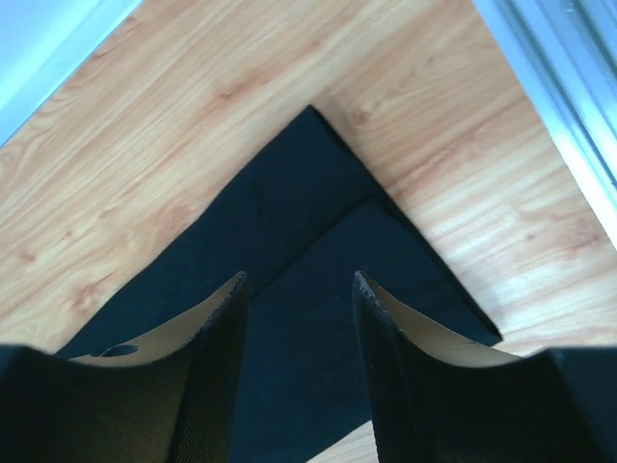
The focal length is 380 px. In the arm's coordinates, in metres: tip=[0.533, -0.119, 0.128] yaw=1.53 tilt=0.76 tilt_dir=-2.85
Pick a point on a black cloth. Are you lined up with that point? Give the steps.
Black cloth: pixel (303, 219)
Spot straight below the gripper: (348, 238)
Error right in the picture: about -0.031 m
Error up in the picture: about 0.012 m
Picture right, in the arm's axes = (cos(yaw), sin(yaw)) = (cos(1.53), sin(1.53)) = (0.041, 0.999)
Picture up, in the arm's axes = (-sin(yaw), cos(yaw)) = (-0.999, 0.041)
Move = error right * picture right + error up * picture up = -0.031 * (0.041, 0.999) + 0.012 * (-0.999, 0.041) = (-0.013, -0.030) m
Goal = tip + move = (0.533, -0.119) + (-0.013, -0.030) = (0.520, -0.149) m
Length of the move = sqrt((-0.013)^2 + (-0.030)^2) = 0.033 m
Lined up (within 0.02 m)? 0.033 >= 0.02, so no
